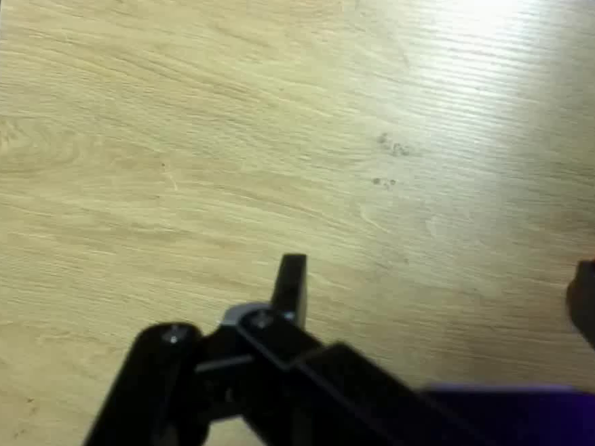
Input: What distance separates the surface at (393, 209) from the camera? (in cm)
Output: Approx. 35.6 cm.
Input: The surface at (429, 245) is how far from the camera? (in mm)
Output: Approx. 352 mm.
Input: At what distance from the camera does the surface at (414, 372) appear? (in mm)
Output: Approx. 361 mm.
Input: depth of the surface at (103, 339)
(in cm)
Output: Approx. 42.6 cm.
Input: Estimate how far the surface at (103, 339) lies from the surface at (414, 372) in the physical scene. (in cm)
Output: Approx. 25.5 cm.
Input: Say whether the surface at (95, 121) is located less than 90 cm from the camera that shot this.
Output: Yes.
